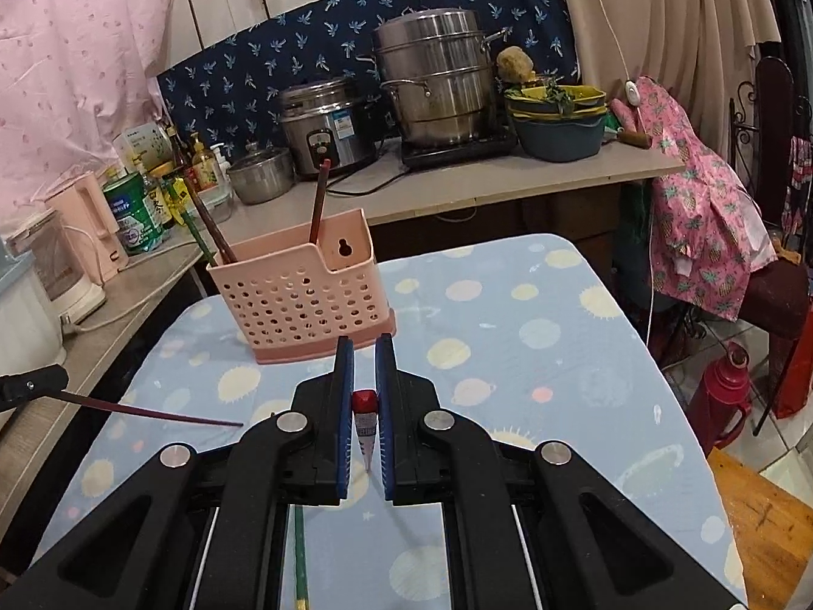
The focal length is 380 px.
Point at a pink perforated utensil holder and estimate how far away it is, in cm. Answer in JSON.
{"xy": [294, 295], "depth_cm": 41.5}
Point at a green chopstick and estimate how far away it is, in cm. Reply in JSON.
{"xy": [300, 520], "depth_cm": 25.6}
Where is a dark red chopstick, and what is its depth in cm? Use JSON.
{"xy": [320, 182], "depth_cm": 41.6}
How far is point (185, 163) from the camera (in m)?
1.140
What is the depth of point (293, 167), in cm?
103.1
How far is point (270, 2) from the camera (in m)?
1.100
